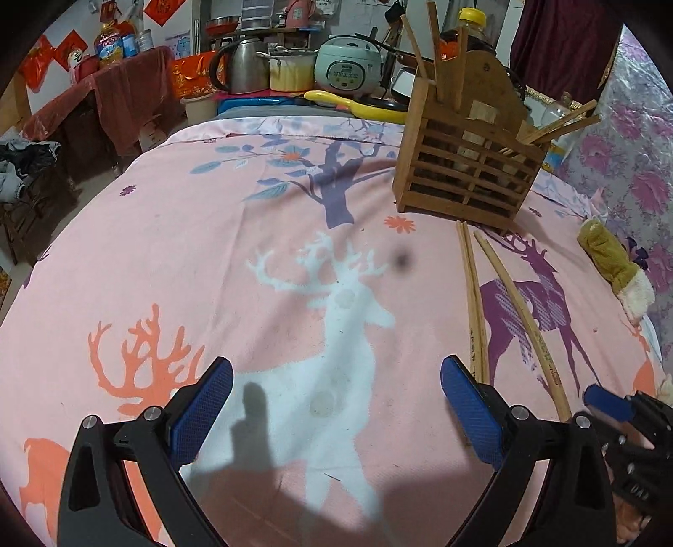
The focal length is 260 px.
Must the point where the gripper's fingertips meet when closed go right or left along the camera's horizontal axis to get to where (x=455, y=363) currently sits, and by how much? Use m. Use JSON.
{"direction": "right", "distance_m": 0.051}

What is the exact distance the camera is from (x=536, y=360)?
15.4 centimetres

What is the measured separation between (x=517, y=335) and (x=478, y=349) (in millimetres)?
51

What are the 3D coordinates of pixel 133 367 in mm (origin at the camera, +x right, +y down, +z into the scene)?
(-123, 48, 114)

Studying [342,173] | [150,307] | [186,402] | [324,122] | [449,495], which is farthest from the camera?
[324,122]

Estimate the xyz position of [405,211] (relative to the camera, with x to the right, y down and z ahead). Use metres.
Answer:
(0.069, -0.076, 0.248)

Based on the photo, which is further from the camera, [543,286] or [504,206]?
[504,206]

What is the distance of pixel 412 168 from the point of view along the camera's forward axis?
8.59 inches

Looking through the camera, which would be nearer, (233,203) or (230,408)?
(230,408)

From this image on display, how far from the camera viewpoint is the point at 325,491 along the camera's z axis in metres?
0.09

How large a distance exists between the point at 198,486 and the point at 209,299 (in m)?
0.11

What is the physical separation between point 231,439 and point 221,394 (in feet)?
0.10

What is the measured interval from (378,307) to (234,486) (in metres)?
0.14

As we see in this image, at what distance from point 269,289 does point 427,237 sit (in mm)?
147

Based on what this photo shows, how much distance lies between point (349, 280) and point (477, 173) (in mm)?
170

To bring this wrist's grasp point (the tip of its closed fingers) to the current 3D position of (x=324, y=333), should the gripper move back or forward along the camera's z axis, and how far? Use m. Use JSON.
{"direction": "forward", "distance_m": 0.021}

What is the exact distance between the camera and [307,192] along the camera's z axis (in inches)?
9.57

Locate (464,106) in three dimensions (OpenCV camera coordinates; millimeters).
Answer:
(136, -194, 203)

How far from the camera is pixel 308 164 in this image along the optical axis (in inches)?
11.33

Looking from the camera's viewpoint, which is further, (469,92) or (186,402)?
(469,92)

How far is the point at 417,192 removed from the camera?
0.23 metres

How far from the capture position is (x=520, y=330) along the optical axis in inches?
6.69

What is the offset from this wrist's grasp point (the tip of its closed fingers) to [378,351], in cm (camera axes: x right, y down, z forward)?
(2.4, 0.4, 1.7)

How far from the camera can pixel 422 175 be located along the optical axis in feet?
0.73

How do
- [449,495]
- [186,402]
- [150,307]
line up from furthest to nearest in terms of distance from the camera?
[150,307]
[449,495]
[186,402]

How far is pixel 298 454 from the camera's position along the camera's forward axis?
0.10m

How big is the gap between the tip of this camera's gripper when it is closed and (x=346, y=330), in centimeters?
2.6
